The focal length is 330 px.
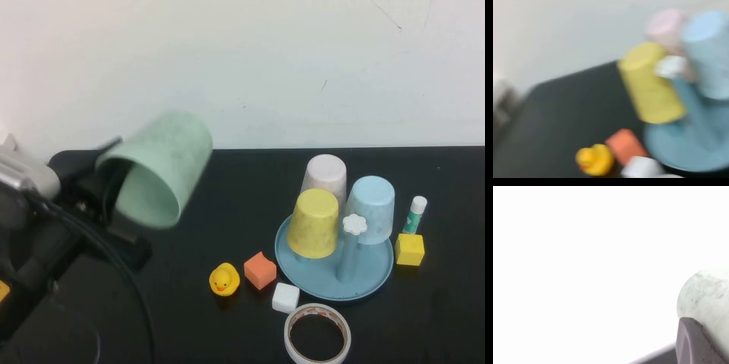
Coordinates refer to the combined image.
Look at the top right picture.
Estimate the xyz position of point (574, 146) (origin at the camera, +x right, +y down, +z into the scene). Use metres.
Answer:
(-0.060, 0.094, 0.545)

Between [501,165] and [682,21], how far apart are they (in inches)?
16.82

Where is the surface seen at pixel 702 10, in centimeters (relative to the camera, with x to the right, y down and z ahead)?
(15.5, -13.2, 57.4)

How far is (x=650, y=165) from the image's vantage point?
38.5 cm

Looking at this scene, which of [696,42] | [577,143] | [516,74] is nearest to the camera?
[696,42]

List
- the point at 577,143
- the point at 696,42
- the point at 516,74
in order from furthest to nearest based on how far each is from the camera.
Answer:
1. the point at 516,74
2. the point at 577,143
3. the point at 696,42

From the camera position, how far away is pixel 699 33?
1.108ft

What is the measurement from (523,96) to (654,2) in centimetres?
45.6

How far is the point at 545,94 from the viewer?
750mm

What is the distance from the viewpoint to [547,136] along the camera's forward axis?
0.610 metres

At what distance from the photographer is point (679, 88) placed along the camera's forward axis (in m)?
0.345

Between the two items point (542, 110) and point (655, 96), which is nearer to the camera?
point (655, 96)

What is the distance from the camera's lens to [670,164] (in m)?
0.392

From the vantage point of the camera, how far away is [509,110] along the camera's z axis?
0.902 metres

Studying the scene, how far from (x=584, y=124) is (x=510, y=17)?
11.71 inches

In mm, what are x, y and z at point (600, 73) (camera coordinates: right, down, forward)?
(-22, -31, 686)

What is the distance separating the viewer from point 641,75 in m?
0.358

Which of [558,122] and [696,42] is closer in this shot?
[696,42]

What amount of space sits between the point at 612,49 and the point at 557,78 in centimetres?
17.8

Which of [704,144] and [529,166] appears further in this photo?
[529,166]

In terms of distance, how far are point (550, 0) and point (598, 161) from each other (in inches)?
13.68

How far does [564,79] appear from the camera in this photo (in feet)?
2.470

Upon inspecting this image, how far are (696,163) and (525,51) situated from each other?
520 millimetres
